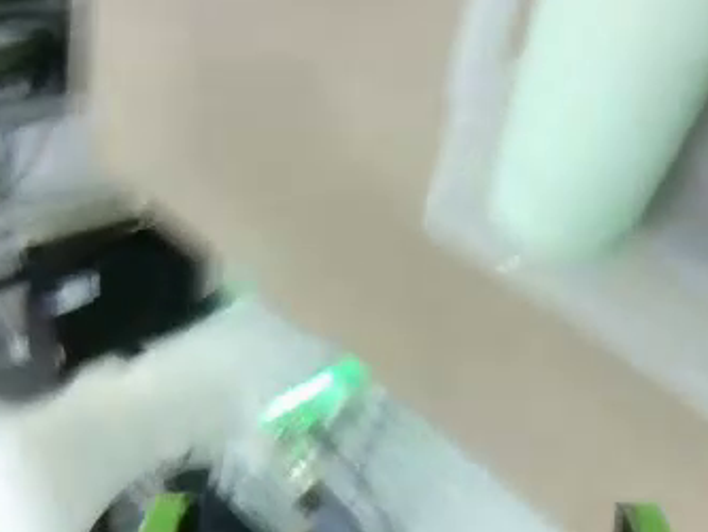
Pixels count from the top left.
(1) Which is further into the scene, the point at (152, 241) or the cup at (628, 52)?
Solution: point at (152, 241)
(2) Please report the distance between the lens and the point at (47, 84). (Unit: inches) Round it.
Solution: 84
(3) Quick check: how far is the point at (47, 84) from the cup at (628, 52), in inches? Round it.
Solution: 86
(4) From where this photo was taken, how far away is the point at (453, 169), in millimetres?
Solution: 333
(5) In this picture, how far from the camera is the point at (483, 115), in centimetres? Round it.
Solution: 32
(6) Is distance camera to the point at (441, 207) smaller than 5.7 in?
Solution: no
